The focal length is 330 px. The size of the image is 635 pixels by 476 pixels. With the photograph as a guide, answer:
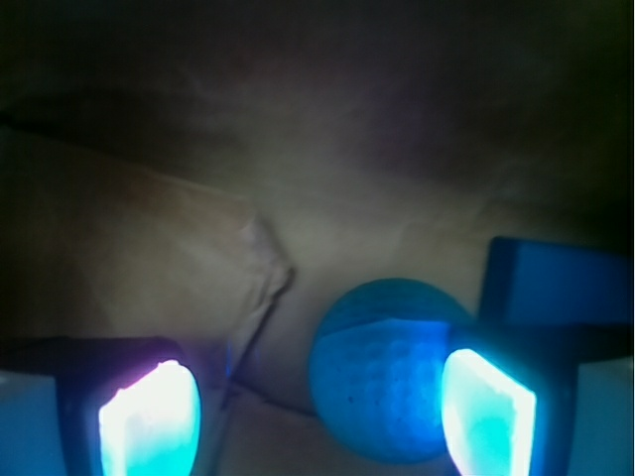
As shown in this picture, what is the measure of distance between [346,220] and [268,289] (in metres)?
0.03

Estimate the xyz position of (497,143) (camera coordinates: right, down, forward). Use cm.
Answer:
(5.1, -2.6, 8.2)

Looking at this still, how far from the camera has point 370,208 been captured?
8.9 cm

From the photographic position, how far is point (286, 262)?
9.0 cm

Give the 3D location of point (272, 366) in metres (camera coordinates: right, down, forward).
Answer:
(-0.008, 0.035, 0.093)

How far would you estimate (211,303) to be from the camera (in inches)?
3.54

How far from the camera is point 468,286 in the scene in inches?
3.53

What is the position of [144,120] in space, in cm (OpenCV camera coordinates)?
(-4.4, -3.4, 8.8)

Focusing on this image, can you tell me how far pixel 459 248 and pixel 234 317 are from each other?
2.55 inches

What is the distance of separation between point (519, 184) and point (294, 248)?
6.4cm

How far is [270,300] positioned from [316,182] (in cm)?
3.5

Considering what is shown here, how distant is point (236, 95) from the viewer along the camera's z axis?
8.3 cm

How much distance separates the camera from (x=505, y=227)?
8.8cm

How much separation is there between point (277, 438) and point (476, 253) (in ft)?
0.25

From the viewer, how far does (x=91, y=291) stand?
0.09 metres

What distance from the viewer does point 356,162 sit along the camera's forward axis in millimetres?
86

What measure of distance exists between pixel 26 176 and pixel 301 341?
9.7 cm

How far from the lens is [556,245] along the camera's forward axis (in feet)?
0.24
